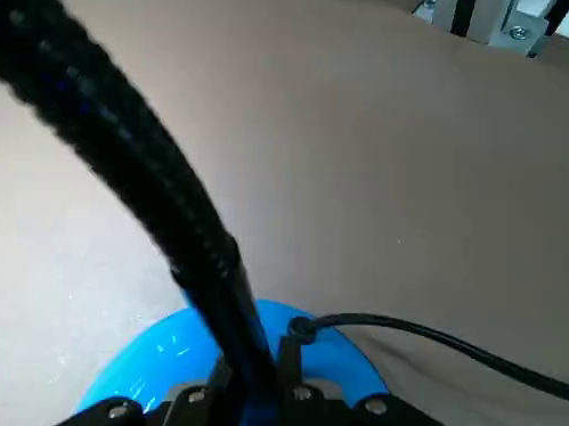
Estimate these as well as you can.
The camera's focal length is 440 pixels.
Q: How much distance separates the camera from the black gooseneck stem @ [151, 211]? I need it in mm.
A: 62
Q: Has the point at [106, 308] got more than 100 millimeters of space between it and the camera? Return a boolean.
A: true
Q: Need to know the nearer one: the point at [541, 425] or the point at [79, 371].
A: point at [541, 425]
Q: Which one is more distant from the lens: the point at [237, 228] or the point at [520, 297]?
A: point at [237, 228]
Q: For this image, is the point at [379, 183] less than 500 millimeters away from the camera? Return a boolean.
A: true
